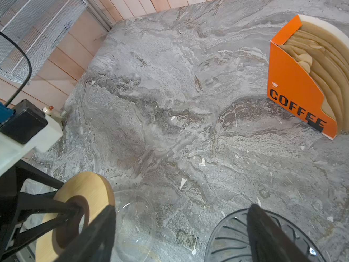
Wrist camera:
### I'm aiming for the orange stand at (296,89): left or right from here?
Horizontally, the orange stand at (296,89) is offset from the gripper to the right.

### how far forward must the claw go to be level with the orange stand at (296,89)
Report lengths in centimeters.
The remaining forward travel before the fingers are even with the orange stand at (296,89) is 16.6 centimeters.

